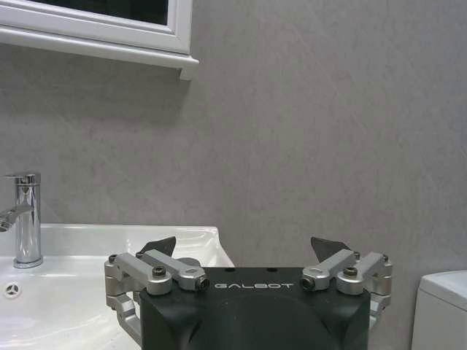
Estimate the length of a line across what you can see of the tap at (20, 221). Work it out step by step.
Physical size ≈ 19.4 cm
Endpoints: (19, 173), (22, 268)
Size in pixels = √((22 - 19)² + (268 - 173)²) = 95 px
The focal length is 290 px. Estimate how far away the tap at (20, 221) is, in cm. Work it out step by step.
Distance from the camera = focal length × physical size / size in pixels = 290 × 19.4 / 95 = 59.2 cm
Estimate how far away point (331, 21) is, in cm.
79.4
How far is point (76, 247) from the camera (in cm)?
64.2
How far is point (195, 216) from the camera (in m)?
0.737
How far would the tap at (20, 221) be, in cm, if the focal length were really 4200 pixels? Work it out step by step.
Distance from the camera = focal length × physical size / size in pixels = 4200 × 19.4 / 95 = 857.7 cm
